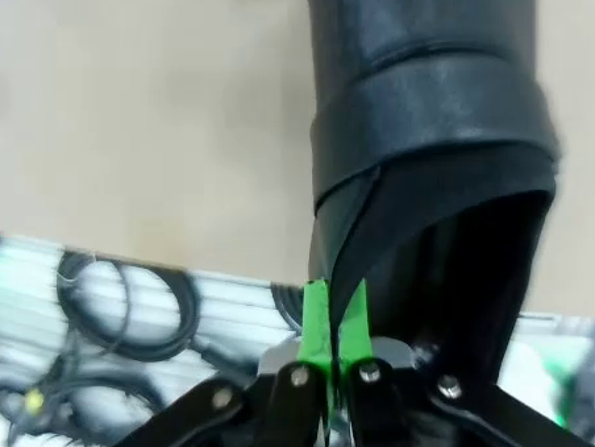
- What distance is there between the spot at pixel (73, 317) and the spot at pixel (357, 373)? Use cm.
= 53.2
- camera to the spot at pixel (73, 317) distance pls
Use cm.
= 54.0
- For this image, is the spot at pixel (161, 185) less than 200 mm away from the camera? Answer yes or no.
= no
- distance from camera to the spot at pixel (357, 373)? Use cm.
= 10.3
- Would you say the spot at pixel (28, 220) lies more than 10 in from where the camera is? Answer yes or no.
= yes
